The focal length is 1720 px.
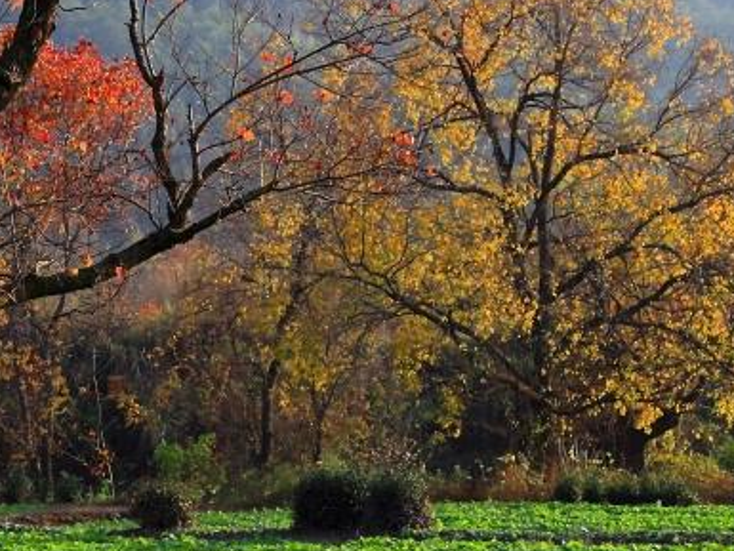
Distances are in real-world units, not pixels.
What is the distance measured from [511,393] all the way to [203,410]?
23.9 ft

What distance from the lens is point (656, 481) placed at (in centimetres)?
3039

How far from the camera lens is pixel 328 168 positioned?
1472 cm

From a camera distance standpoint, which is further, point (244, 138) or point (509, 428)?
point (509, 428)

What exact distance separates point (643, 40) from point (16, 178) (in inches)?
539

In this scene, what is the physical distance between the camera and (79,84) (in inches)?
1342

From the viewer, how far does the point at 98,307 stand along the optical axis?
37816mm

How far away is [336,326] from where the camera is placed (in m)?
37.3

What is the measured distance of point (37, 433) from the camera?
3726 cm

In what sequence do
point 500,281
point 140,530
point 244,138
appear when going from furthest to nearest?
point 500,281
point 140,530
point 244,138

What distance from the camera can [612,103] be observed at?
3656 cm

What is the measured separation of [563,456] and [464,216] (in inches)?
212

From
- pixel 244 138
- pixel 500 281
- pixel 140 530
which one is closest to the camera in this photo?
pixel 244 138

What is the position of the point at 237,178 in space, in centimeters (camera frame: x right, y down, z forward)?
(-96, -72, 1272)

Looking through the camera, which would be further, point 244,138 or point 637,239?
point 637,239

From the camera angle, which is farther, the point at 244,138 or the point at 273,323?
the point at 273,323

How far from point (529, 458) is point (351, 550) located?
1423cm

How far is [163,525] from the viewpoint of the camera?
26.0 metres

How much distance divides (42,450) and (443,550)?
1818cm

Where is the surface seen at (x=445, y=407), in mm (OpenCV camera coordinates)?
(1671, 2836, 37440)

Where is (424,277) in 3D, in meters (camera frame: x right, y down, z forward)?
(1.16, 0.04, 35.45)

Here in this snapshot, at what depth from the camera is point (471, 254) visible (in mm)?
35227

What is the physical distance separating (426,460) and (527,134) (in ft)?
26.1
